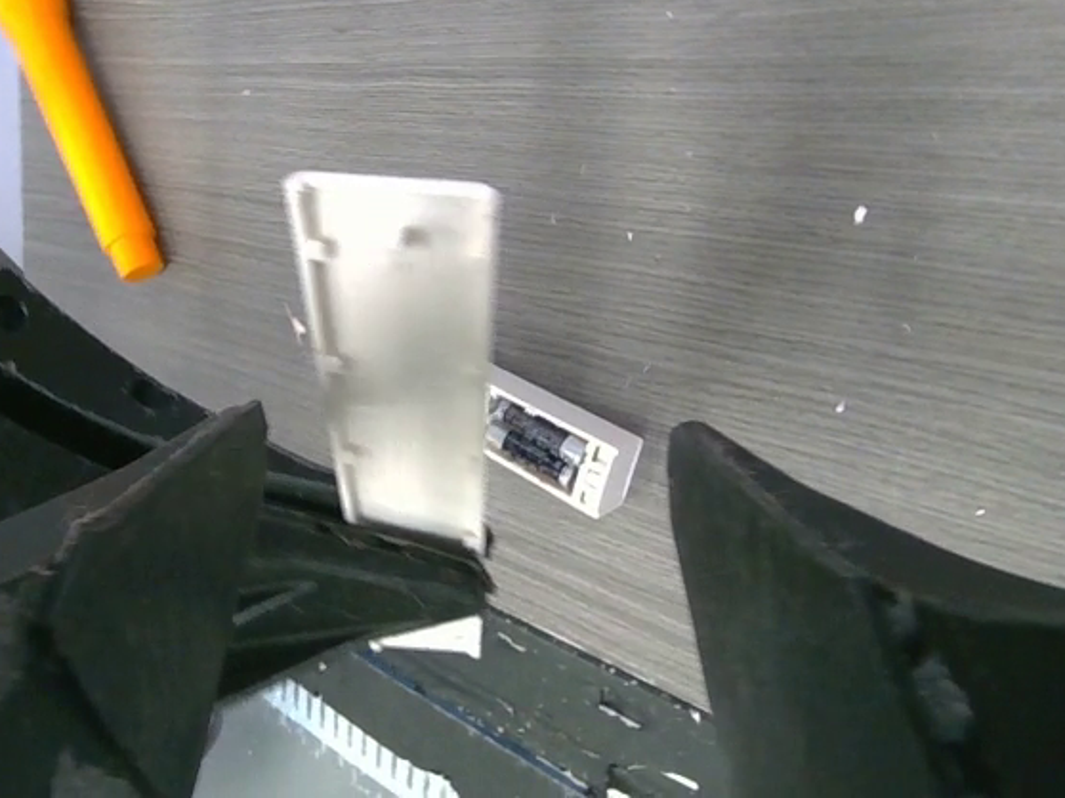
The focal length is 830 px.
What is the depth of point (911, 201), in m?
0.25
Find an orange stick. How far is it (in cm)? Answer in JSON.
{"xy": [67, 102], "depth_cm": 49.8}
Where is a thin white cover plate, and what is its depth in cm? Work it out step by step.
Location: (407, 359)
Edge pixels: (315, 361), (490, 367)
Apparent span = √((490 - 315)² + (367 - 361)²) = 175 px
True span ≈ 2.9 cm
Depth = focal length × true span / apparent span = 830 × 2.9 / 175 = 13.8 cm
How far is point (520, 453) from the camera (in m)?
0.33
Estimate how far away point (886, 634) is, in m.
0.07
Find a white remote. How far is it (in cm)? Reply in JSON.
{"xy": [598, 464], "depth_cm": 30.3}
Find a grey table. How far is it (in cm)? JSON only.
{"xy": [907, 168], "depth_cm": 24.8}
